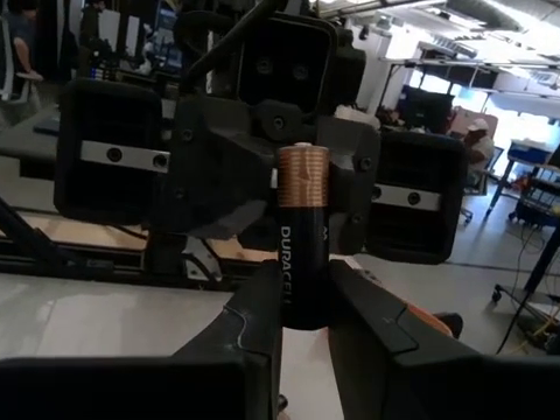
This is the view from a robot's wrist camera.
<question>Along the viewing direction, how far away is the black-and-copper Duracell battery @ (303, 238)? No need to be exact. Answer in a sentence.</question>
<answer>In camera coordinates, the black-and-copper Duracell battery @ (303, 238) has a depth of 0.1m.</answer>
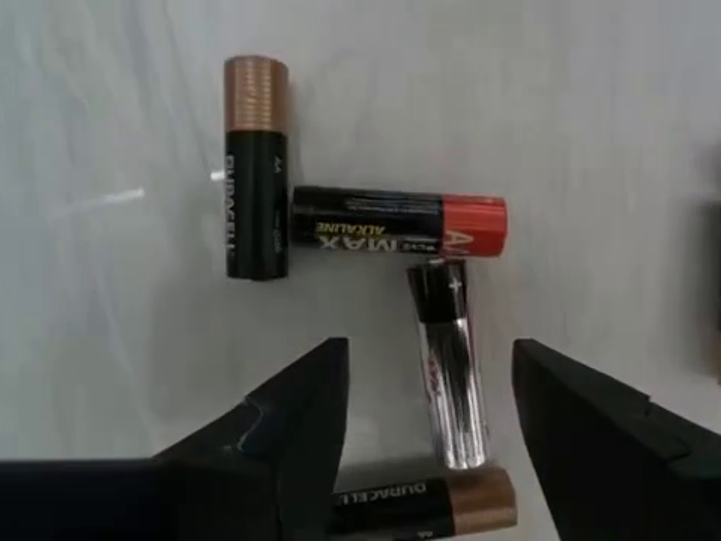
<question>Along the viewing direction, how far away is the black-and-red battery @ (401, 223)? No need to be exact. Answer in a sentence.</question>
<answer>In camera coordinates, the black-and-red battery @ (401, 223) has a depth of 0.1m.</answer>
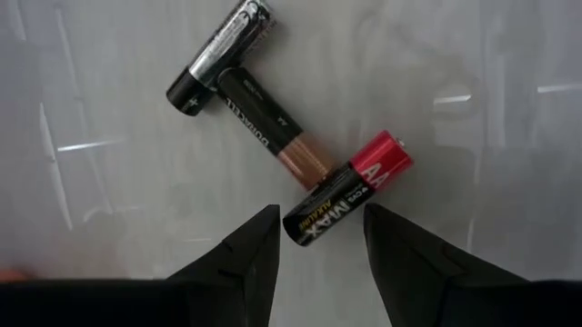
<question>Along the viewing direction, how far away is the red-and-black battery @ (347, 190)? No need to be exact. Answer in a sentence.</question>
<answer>In camera coordinates, the red-and-black battery @ (347, 190) has a depth of 0.1m.</answer>
